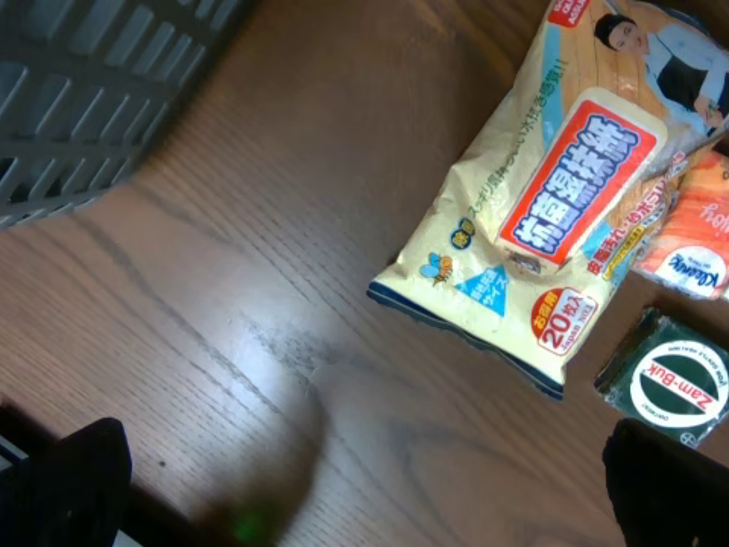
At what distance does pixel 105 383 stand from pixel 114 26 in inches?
10.16

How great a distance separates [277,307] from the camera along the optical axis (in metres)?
0.329

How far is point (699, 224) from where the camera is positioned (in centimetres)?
26.7

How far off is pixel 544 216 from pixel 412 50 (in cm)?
12.6

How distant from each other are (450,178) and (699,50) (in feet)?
0.437

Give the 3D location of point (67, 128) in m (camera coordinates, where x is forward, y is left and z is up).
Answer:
(0.203, 0.123, 0.060)

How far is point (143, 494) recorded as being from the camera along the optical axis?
1.191 feet

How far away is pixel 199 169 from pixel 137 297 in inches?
3.88

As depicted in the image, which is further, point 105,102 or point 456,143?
point 456,143

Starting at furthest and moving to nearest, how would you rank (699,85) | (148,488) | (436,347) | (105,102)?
(148,488) > (436,347) > (699,85) > (105,102)

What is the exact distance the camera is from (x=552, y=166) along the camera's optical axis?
0.852ft

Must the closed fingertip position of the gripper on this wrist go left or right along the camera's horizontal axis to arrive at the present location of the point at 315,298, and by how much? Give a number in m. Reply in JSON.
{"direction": "left", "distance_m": 0.031}

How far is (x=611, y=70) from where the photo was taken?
239 mm

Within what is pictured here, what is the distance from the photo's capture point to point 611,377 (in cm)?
30.2

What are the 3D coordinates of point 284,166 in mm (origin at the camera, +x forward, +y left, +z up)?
(312, 51, 68)

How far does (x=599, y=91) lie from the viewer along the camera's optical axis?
242mm

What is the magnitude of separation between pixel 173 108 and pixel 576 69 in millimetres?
221

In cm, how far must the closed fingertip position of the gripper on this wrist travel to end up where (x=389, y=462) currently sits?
26.5

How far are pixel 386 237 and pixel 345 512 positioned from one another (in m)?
0.199

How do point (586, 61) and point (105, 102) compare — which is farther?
point (586, 61)

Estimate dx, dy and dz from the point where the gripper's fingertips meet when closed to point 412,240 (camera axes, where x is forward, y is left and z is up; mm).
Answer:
(187, -29, 53)

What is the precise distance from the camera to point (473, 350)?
32.2cm

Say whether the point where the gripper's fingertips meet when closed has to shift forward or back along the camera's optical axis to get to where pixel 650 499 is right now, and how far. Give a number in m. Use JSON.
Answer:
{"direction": "back", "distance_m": 0.018}

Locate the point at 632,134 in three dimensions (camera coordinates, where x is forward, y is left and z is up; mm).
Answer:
(245, -134, 69)

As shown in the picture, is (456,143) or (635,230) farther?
(456,143)

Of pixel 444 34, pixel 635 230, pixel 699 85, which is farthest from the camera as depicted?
pixel 444 34

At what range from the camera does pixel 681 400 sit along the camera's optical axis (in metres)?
0.289
